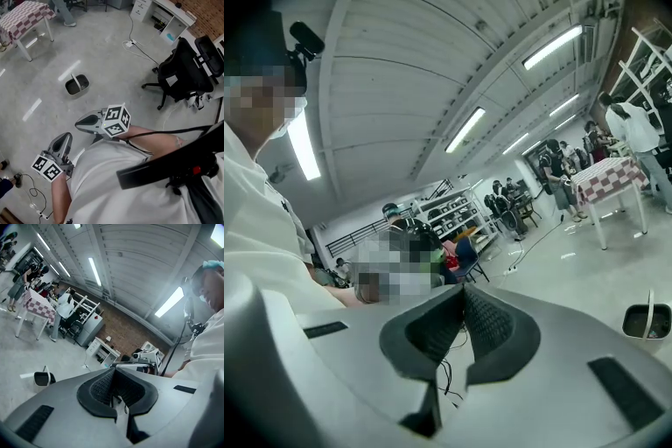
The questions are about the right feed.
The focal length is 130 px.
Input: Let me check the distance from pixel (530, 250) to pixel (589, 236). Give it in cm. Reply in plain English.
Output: Measured point to point, pixel (530, 250) and pixel (589, 236) are 98 centimeters apart.
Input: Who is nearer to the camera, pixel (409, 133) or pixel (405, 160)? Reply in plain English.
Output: In this photo, of pixel (409, 133) and pixel (405, 160), the one closer to the camera is pixel (409, 133).
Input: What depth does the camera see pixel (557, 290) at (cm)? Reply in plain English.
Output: Pixel (557, 290) sits 94 centimeters from the camera.
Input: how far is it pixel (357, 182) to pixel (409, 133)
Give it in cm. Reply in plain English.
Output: As the crow flies, pixel (357, 182) to pixel (409, 133) is 154 centimeters.
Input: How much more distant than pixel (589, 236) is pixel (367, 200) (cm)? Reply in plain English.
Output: Relative to pixel (589, 236), pixel (367, 200) is further back by 191 centimeters.
